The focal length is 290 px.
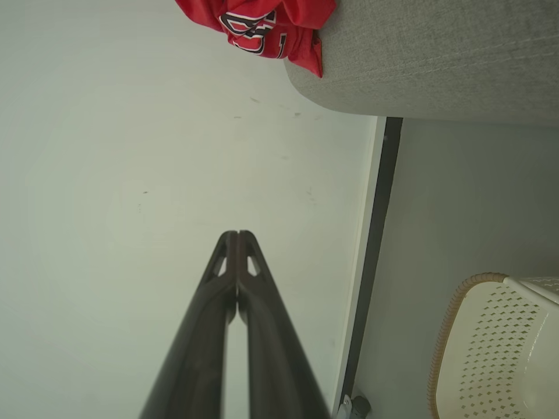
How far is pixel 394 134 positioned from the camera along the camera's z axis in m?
0.665

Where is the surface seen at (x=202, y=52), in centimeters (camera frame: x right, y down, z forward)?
(-14.4, -29.7, 53.6)

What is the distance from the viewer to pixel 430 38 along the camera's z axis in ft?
0.589

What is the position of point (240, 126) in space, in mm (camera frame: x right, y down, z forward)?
(-81, -174, 598)

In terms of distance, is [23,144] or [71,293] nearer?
[23,144]

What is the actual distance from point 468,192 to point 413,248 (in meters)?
0.183

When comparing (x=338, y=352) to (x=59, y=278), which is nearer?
(x=59, y=278)

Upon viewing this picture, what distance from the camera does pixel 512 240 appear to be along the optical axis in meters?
0.460

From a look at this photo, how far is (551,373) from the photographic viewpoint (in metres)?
0.405

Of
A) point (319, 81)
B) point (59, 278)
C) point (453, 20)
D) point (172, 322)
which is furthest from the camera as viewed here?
point (172, 322)

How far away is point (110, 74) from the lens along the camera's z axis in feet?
1.681

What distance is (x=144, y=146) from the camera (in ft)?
1.871

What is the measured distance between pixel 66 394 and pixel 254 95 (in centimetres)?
102.4

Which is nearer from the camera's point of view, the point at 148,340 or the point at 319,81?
the point at 319,81

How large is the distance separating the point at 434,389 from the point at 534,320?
6.92 inches

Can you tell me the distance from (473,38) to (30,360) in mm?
1093

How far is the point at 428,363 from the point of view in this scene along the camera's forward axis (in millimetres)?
621

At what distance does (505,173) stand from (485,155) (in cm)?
4.6

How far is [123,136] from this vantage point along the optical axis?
0.555m

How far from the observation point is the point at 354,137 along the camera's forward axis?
2.154ft

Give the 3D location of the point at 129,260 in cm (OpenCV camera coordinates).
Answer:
(-36.7, 12.4, 64.7)

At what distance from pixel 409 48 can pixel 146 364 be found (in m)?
0.934

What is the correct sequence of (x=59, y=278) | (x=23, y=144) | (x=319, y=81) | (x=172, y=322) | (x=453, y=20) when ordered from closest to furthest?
(x=453, y=20) → (x=319, y=81) → (x=23, y=144) → (x=59, y=278) → (x=172, y=322)
